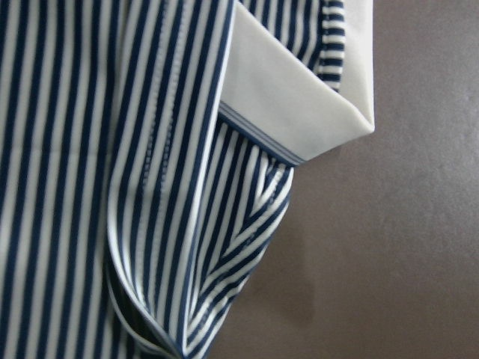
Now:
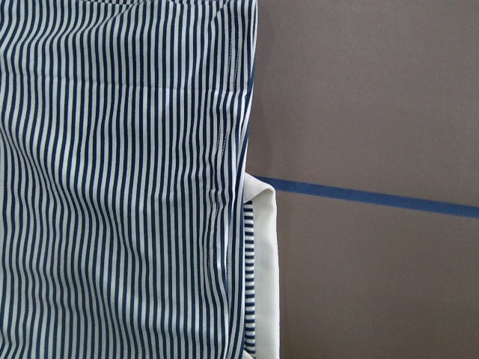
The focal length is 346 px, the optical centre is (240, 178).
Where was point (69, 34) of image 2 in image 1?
out of view
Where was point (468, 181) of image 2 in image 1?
out of view
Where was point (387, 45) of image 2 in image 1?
out of view
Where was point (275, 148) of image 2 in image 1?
out of view
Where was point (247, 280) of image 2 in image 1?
out of view
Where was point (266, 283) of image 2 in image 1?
out of view
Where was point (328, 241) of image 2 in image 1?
out of view
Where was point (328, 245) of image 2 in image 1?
out of view
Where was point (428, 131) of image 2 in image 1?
out of view
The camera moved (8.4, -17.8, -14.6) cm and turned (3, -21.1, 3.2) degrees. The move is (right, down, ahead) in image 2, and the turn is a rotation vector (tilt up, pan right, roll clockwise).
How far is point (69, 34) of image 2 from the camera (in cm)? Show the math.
Same point in image 1: out of view, so can't triangulate
Estimated depth ≈ 28.5 cm
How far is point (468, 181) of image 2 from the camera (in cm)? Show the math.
Same point in image 1: out of view, so can't triangulate
Estimated depth ≈ 29.4 cm
